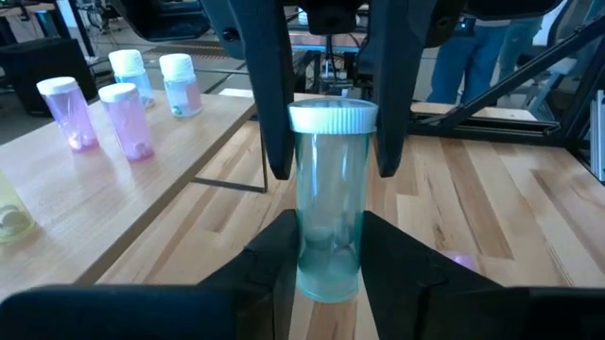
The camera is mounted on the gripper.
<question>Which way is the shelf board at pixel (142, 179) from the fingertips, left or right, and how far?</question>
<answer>138 mm to the left.</answer>
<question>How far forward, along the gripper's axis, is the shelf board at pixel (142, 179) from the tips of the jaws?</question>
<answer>126 mm.</answer>
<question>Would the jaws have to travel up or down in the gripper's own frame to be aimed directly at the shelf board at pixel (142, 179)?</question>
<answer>Down.</answer>
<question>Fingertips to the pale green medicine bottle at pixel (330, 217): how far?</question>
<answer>19 mm.</answer>
